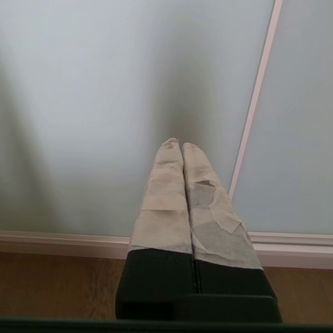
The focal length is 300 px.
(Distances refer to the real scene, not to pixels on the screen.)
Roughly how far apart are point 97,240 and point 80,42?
0.530 meters

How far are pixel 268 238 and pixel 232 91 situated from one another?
45.9 cm

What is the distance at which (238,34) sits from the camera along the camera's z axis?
0.491 meters

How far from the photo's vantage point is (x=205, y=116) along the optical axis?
589 mm

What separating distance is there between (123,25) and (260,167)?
402 millimetres

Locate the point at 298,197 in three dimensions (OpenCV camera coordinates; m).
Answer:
(0.310, 0.074, 0.718)

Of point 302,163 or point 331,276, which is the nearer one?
point 302,163

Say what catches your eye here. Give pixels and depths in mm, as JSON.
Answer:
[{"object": "door", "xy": [63, 116], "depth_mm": 600}]

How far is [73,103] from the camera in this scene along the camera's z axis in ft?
1.906

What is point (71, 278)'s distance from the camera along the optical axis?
2.712 feet

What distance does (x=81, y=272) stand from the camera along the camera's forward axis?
84.0cm

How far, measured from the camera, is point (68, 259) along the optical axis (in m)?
0.869

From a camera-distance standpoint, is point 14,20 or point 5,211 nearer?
point 14,20

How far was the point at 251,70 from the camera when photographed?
1.729 ft

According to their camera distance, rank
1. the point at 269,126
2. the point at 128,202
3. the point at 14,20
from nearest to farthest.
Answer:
the point at 14,20 < the point at 269,126 < the point at 128,202

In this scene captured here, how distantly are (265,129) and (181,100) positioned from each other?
179mm

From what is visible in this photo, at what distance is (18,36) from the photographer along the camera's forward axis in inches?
19.68

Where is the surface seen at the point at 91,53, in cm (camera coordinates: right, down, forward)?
(-13.1, -19.7, 51.7)
